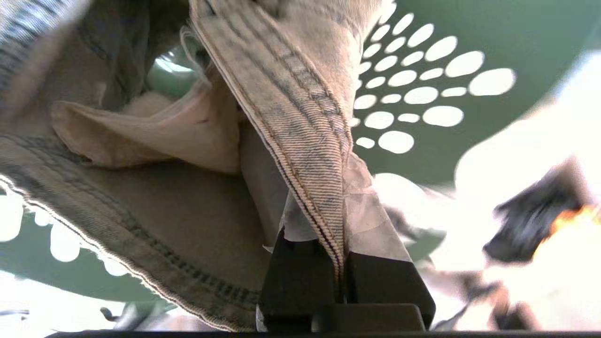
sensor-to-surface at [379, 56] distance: 29.8cm
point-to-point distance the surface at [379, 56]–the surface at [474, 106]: 11.3cm
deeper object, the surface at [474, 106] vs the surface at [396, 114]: the surface at [396, 114]
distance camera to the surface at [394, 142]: 24.6cm
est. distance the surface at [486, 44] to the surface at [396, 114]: 8.1cm
